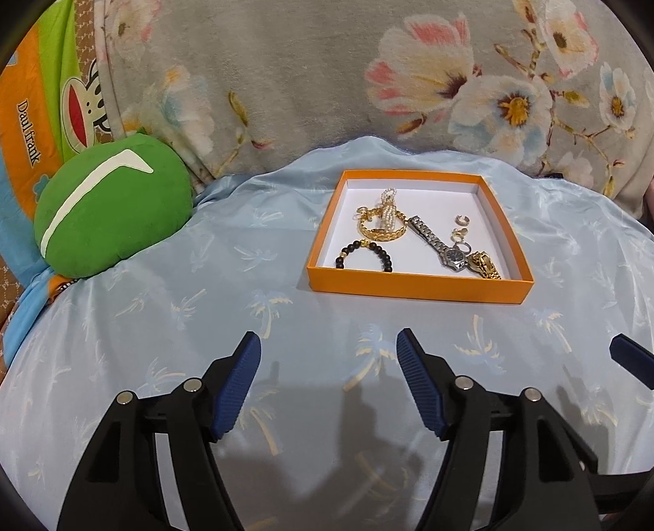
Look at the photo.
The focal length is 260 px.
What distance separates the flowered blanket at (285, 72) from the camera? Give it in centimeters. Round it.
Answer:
Approximately 31 centimeters
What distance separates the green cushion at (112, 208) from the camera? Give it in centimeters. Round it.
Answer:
Approximately 30 centimeters
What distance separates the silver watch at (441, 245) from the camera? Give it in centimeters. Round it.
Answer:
Approximately 25 centimeters
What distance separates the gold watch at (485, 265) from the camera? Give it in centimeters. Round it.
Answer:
Approximately 21 centimeters
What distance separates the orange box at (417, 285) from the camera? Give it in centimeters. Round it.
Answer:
Approximately 20 centimeters
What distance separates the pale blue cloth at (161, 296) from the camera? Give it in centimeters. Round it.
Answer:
Approximately 24 centimeters
